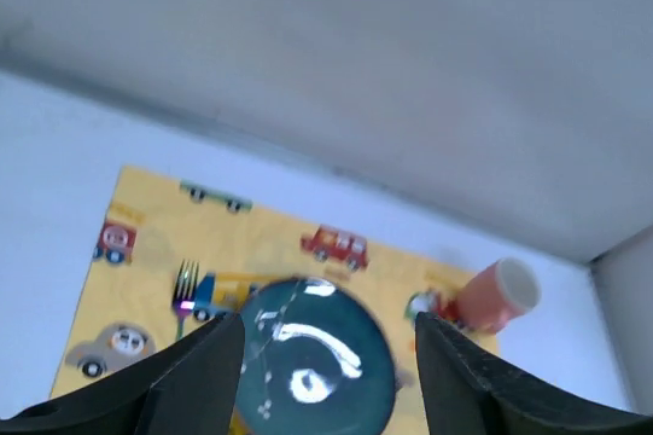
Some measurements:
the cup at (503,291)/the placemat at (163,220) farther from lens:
cup
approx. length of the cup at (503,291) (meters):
0.12
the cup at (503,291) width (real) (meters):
0.08
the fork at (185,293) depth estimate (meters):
0.52
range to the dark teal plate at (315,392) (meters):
0.53
